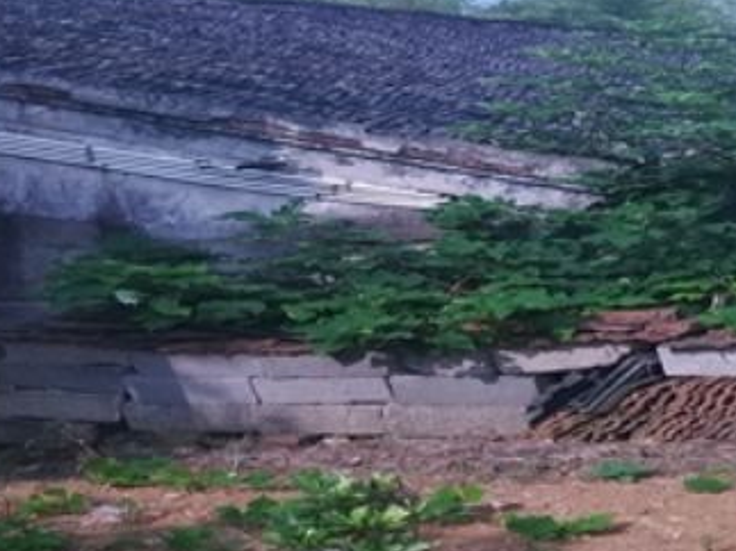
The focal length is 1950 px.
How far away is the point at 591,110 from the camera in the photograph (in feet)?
32.1

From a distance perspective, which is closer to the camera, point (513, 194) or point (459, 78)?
point (513, 194)

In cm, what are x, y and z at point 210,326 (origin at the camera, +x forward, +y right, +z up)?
(855, -69, -22)

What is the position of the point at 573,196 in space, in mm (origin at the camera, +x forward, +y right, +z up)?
(9112, 963, 369)

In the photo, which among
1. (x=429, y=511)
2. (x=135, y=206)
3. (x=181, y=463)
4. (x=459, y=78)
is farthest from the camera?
(x=459, y=78)

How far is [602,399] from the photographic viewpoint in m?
8.10

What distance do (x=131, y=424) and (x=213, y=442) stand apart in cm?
40

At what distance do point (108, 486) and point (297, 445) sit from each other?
1.06 meters

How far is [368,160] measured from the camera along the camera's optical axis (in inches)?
364

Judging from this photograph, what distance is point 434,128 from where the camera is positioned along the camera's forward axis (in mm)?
9870

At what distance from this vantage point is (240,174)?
30.6 ft

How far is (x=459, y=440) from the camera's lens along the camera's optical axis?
8080 millimetres

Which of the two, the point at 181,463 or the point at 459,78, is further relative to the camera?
the point at 459,78

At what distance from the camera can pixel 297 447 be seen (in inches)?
324

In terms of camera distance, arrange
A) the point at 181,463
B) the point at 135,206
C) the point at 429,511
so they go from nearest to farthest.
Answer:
the point at 429,511 → the point at 181,463 → the point at 135,206

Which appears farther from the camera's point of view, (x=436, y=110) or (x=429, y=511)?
(x=436, y=110)

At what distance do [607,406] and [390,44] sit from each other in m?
6.49

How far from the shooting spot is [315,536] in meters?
4.19

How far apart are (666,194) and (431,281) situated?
4.06 feet

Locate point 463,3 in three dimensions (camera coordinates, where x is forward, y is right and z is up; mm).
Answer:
(25316, 1248, 3553)

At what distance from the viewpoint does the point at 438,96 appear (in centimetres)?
1124

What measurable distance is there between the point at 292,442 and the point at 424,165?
63.7 inches

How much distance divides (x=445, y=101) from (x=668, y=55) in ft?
4.22
